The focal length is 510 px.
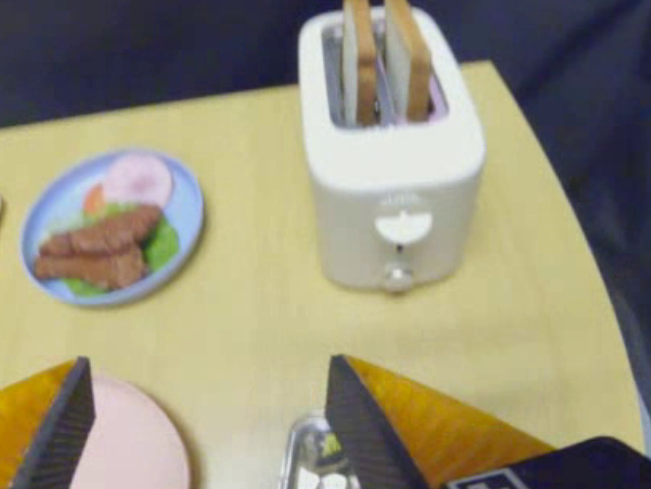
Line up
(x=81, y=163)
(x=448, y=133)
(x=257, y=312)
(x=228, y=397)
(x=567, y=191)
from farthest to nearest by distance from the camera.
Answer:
(x=567, y=191) > (x=81, y=163) > (x=257, y=312) > (x=228, y=397) > (x=448, y=133)

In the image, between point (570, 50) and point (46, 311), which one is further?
point (570, 50)

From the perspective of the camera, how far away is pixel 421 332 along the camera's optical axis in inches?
16.84

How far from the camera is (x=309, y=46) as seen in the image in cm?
40.8

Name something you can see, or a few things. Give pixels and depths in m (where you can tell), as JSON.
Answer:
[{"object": "wooden table", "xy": [239, 314], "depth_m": 0.449}, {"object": "pink plate", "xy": [134, 477], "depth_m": 0.352}, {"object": "white toaster", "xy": [390, 177], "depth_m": 0.323}, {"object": "wire cutlery holder", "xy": [311, 457]}]

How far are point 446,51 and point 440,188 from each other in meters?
0.146

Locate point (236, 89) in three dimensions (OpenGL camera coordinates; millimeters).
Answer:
(-132, 269, -741)

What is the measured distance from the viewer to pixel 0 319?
44.5cm

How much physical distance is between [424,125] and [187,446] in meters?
0.331

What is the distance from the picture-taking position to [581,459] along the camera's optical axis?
8.6 centimetres

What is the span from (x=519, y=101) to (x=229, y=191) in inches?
22.53

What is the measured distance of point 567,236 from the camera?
46.5 cm

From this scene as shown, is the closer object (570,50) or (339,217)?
(339,217)

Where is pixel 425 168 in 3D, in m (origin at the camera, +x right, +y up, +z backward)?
(0.066, 0.054, -0.324)

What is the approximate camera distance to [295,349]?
426 millimetres

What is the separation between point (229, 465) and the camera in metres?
0.365

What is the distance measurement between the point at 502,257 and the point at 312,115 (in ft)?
0.779

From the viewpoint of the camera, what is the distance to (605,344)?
1.298 ft
